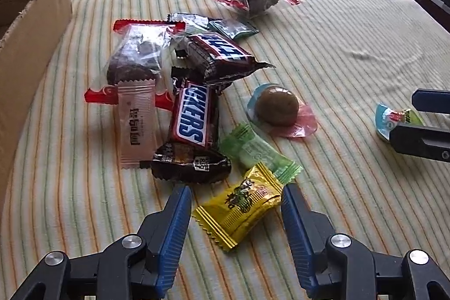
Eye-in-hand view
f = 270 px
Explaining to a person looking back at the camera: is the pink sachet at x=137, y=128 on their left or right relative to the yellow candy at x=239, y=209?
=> right
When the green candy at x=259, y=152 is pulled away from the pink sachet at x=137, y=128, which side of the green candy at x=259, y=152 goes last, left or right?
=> left
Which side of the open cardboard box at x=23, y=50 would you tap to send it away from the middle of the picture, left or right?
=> right
